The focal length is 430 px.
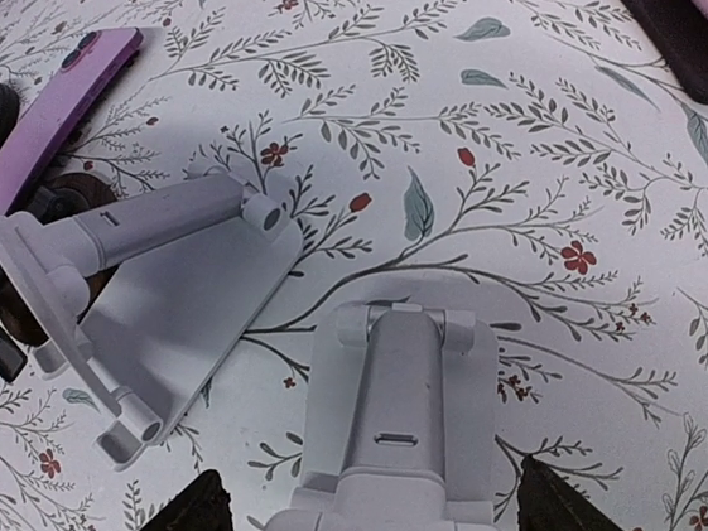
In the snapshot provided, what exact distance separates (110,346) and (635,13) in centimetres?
34.0

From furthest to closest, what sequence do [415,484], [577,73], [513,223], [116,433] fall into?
[577,73] > [513,223] > [116,433] > [415,484]

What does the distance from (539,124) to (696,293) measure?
0.105m

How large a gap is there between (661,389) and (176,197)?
195 mm

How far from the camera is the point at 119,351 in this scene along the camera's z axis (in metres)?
0.158

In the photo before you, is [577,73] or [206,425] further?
[577,73]

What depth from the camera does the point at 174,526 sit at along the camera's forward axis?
0.067 metres

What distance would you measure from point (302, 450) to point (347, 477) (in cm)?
7.8

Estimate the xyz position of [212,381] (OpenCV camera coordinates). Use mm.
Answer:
(-55, 45, 158)

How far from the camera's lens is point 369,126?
18.7 centimetres

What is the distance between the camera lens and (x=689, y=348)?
138mm

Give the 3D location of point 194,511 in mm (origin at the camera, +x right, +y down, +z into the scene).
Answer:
(-33, 51, 75)

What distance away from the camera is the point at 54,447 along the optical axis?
6.10 inches

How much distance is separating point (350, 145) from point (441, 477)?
14.6 centimetres

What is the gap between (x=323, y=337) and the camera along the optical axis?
0.508 ft

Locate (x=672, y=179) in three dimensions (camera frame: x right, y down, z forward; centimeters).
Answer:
(15.1, -4.2, 16.3)

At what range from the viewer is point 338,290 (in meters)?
0.164

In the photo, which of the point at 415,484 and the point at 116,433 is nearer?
the point at 415,484

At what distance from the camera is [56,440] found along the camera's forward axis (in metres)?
0.156

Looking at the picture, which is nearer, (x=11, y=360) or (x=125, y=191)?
(x=11, y=360)

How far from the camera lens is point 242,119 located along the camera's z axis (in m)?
0.198

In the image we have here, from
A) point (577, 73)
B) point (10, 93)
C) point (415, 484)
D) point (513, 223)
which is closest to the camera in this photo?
point (415, 484)

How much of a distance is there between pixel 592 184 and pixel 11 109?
0.363 metres
